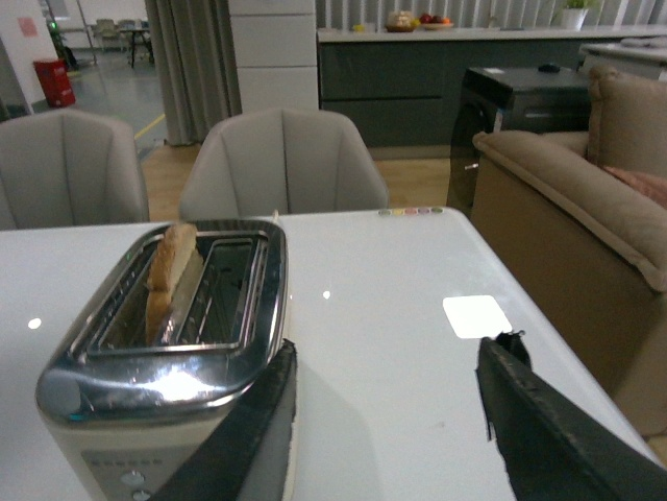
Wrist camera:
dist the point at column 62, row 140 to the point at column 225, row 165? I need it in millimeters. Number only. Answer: 399
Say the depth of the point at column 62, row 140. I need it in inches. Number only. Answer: 39.1
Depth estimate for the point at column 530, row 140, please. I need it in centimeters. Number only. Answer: 153.1
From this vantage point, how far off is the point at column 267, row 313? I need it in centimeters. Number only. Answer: 30.6
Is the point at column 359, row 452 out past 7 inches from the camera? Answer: yes
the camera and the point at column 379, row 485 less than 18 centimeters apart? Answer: no
